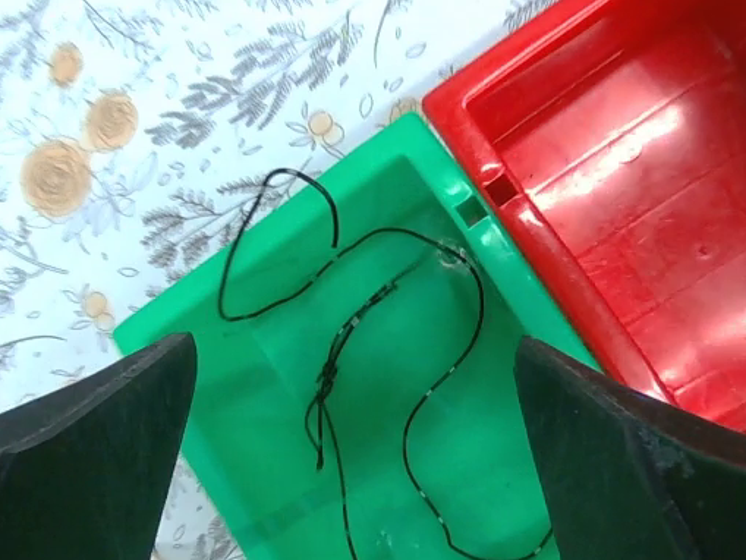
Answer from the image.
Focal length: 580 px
forward reach from fingertips to the red bin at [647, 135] = 10.4 centimeters
side offset from the jaws to the red bin = Right: 11.2 centimeters
fingertips → the green tray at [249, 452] = 7.1 centimeters
